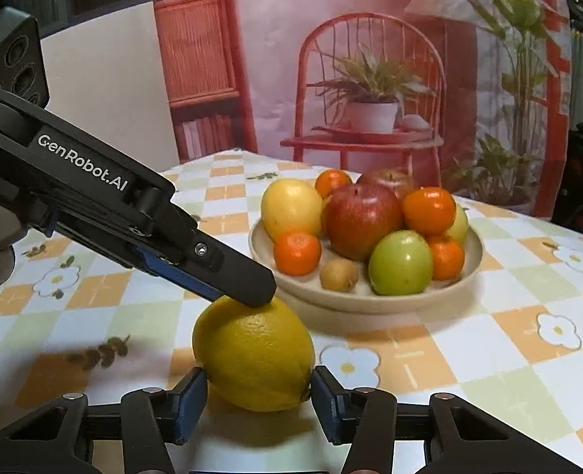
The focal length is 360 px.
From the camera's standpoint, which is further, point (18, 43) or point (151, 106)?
point (151, 106)

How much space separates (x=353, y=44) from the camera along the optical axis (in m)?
0.832

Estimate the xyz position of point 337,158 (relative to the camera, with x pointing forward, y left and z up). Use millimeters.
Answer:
(969, -126, 215)

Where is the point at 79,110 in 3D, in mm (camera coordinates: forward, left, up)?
(1112, 757, 493)

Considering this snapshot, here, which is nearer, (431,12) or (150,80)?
(431,12)

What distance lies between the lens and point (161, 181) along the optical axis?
0.110 m

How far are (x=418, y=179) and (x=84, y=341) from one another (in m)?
0.968

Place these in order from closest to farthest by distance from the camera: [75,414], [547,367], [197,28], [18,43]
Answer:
[75,414], [18,43], [547,367], [197,28]

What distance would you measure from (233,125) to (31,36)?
0.808 metres

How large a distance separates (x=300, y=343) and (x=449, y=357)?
115mm

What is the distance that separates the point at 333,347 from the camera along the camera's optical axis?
21.2 cm

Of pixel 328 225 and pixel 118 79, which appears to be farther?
pixel 118 79

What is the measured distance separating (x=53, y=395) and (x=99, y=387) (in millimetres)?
35

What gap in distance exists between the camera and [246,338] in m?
0.129

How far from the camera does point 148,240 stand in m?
0.121

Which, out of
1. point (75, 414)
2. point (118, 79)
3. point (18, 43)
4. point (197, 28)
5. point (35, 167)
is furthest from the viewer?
point (118, 79)

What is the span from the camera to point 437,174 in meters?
1.001

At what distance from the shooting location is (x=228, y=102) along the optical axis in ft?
2.878

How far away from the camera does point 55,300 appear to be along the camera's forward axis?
0.904 feet

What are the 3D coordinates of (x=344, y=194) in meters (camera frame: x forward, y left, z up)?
(0.272, -0.040, 0.033)

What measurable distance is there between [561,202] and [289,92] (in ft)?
3.352

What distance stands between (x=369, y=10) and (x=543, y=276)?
0.807m

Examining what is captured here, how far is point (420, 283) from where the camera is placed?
8.97 inches
